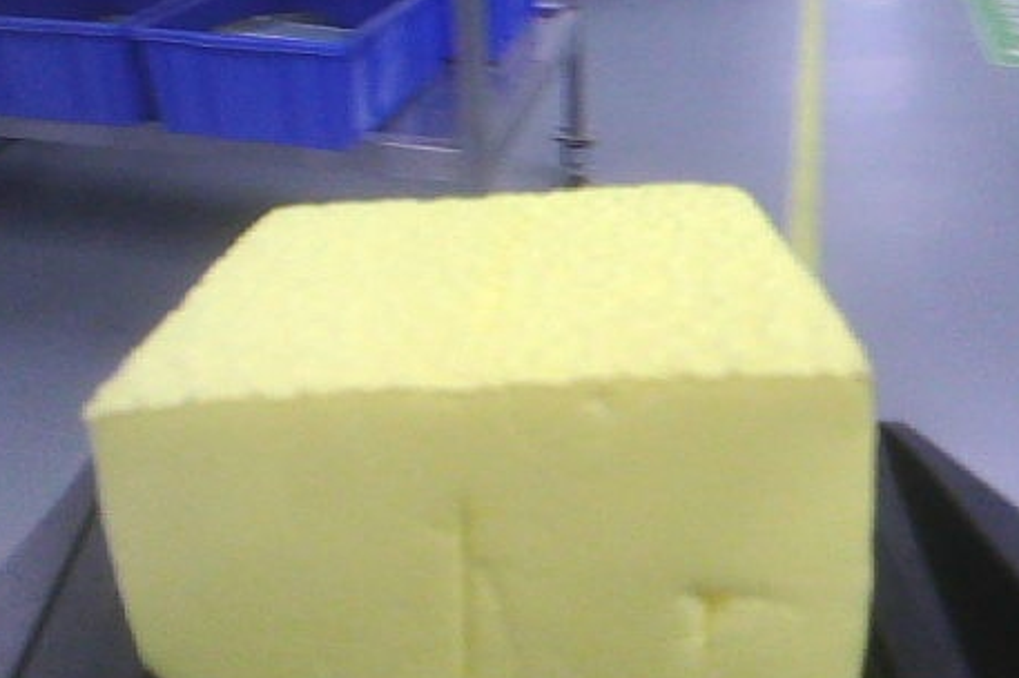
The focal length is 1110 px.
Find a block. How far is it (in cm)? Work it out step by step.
Location: (509, 460)
Edges: (99, 478), (875, 478)
Span in the image = 875 - 99 = 776 px
Physical span ~ 5.5 cm
Distance from the camera = focal length * physical span / span in the image = 1110 * 5.5 / 776 = 7.9 cm
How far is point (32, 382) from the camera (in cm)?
183.0
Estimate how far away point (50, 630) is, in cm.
8.4
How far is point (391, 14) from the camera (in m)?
1.692
